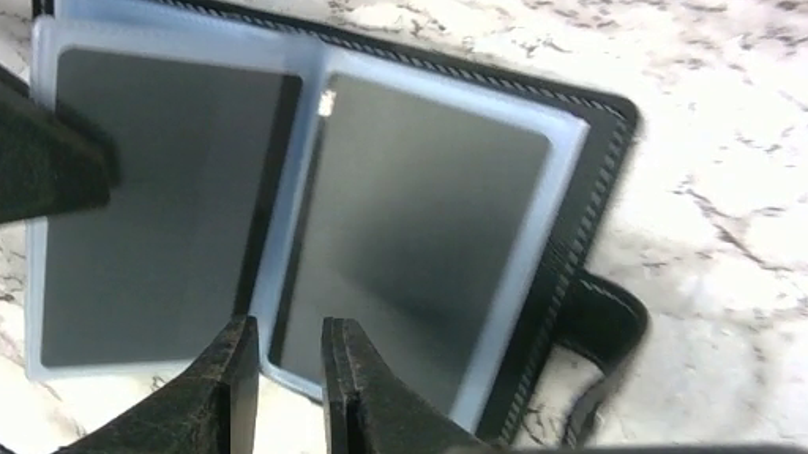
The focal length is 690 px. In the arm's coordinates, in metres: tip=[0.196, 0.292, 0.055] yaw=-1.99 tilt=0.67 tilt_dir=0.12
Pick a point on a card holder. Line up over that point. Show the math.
Card holder: pixel (581, 314)
Where the gripper would land: (347, 276)
Gap right in the image: about 0.058 m
Gap up in the image: about -0.003 m
Image right, in the arm's axes = (cos(yaw), sin(yaw)) = (cos(-1.99), sin(-1.99)) = (-0.407, -0.913)
Image up, in the arm's axes = (-sin(yaw), cos(yaw)) = (0.913, -0.407)
Move = gap right * image right + gap up * image up = 0.058 * (-0.407, -0.913) + (-0.003) * (0.913, -0.407) = (-0.026, -0.052) m
Goal = tip + move = (0.196, 0.292) + (-0.026, -0.052) = (0.170, 0.240) m
Length of the move = sqrt((-0.026)^2 + (-0.052)^2) = 0.058 m
Already lined up (within 0.02 m)? 0.058 >= 0.02, so no
